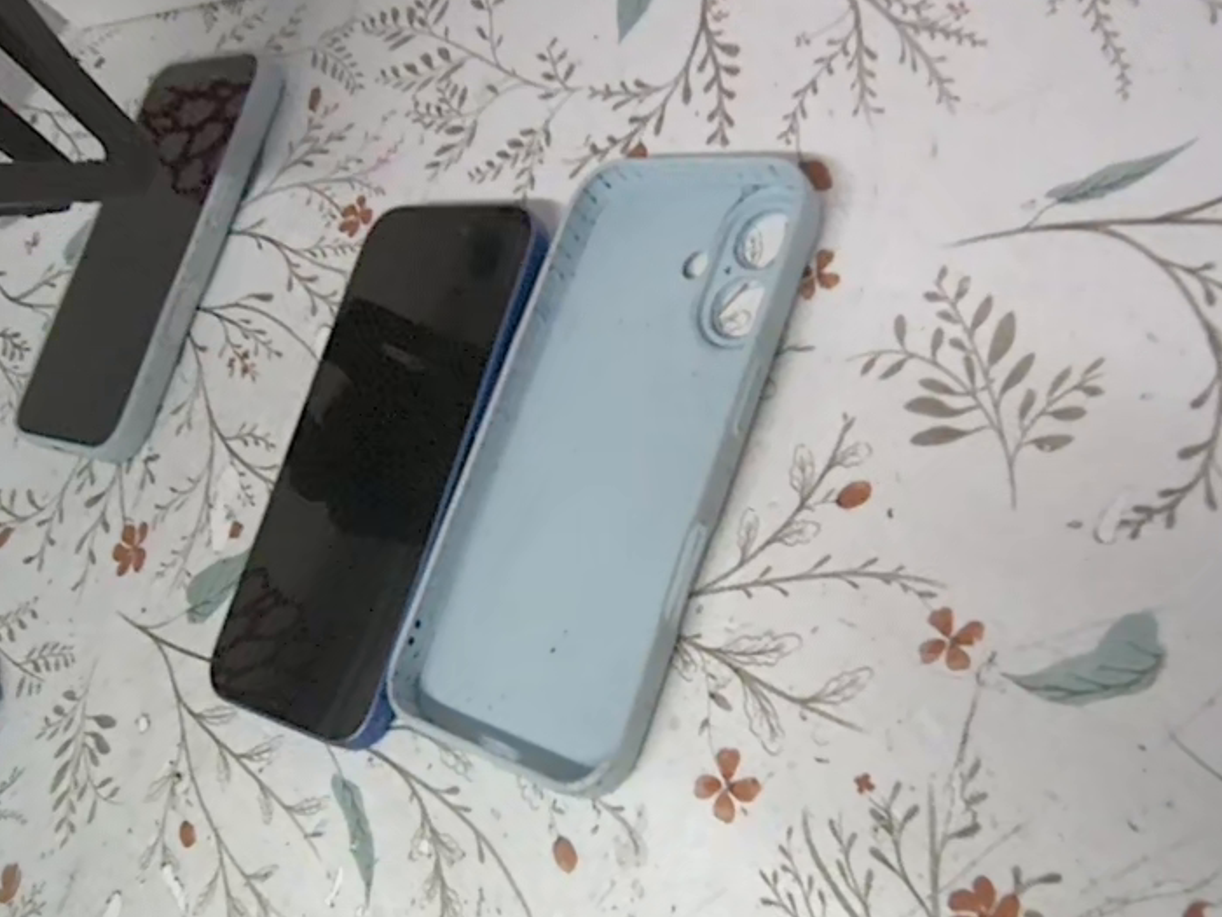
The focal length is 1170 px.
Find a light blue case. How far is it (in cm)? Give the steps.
Pixel: (638, 369)
Edge pixels: (499, 756), (707, 157)
Span in pixels = sqrt((707 - 499)**2 + (756 - 157)**2) = 634 px
True span ~ 15.1 cm
Distance from the camera = focal length * true span / span in pixels = 1170 * 15.1 / 634 = 27.9 cm
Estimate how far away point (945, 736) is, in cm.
22.8
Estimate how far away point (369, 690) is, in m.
0.299
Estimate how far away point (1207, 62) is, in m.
0.243
